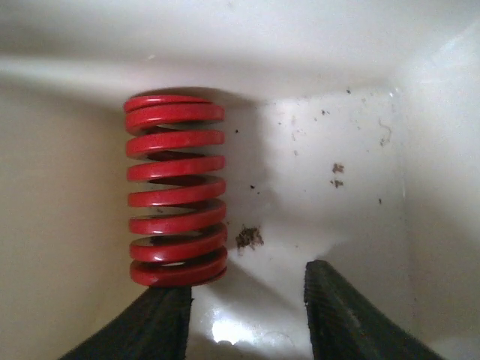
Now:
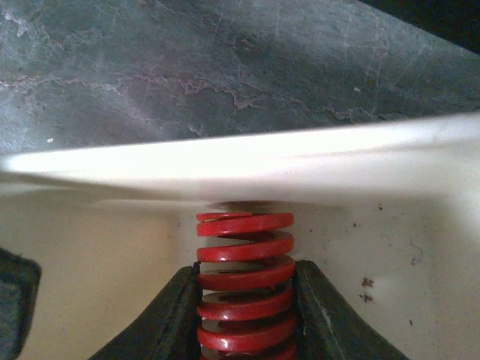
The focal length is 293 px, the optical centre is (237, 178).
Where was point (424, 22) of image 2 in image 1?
out of view
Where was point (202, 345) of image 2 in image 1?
moved
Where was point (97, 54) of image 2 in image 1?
out of view
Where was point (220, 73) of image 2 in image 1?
out of view
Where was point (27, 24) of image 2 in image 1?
out of view
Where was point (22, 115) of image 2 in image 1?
out of view
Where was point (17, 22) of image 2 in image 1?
out of view
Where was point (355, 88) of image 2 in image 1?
out of view
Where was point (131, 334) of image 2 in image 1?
on the gripper
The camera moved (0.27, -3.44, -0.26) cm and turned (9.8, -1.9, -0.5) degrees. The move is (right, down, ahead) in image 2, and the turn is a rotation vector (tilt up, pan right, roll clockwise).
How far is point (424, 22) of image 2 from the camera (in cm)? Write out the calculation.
Same point in image 1: out of view, so can't triangulate
Depth by eye ≈ 9.4 cm
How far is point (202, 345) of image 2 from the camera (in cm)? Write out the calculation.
Same point in image 1: it moved, so can't triangulate
Depth by eye ≈ 7.9 cm
